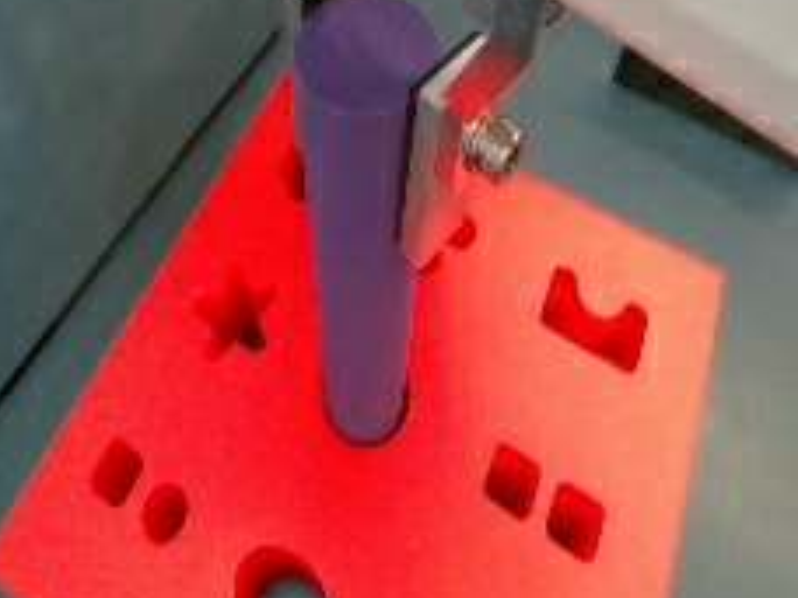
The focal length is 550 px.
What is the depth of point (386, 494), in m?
0.21
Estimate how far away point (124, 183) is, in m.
0.32
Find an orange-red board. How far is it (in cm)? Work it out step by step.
Pixel: (512, 547)
Opposite edges: (106, 362), (671, 579)
Size in pixels = sqrt((671 - 106)^2 + (579 - 362)^2) = 605 px
Real size ≈ 23.3 cm
Depth = focal length * real size / size in pixels = 550 * 23.3 / 605 = 21.2 cm
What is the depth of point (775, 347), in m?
0.28
